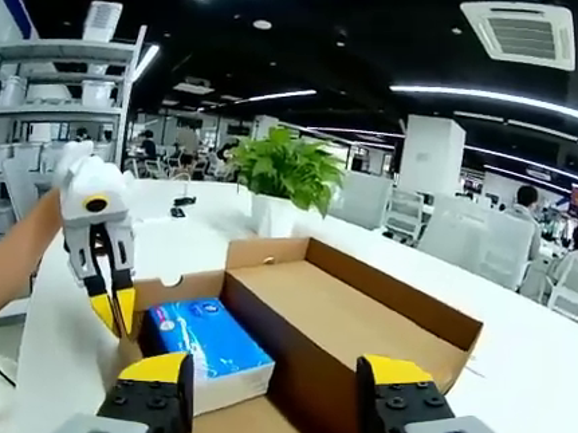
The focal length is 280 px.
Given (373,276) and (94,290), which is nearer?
(94,290)

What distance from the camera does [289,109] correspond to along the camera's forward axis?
203.87 inches

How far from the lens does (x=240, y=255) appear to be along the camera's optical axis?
380 millimetres

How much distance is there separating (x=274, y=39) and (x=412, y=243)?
3.146m

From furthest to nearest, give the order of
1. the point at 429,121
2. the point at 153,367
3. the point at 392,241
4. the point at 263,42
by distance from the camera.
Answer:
the point at 429,121, the point at 263,42, the point at 392,241, the point at 153,367

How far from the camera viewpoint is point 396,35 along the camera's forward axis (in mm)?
2440

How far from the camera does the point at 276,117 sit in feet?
17.013

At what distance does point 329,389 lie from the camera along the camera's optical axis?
221mm

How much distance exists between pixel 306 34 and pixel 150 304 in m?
3.550

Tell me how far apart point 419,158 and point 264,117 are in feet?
9.908

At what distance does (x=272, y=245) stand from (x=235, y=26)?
356.1cm

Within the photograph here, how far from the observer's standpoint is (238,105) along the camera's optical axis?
512.3 centimetres

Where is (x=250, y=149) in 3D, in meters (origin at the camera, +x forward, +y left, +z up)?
(0.829, 0.114, 0.202)

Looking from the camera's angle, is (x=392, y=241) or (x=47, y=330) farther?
(x=392, y=241)

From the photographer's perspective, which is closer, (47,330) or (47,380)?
(47,380)

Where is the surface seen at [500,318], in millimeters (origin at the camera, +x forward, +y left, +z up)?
(539, -551, -248)

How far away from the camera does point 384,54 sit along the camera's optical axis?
9.719 feet

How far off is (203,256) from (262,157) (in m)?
0.328

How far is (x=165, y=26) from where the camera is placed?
2858 mm

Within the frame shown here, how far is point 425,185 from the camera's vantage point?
479.2 cm

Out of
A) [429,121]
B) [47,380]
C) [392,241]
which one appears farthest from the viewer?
[429,121]

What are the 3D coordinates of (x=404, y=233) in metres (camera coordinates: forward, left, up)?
(3.293, -1.429, -0.202)
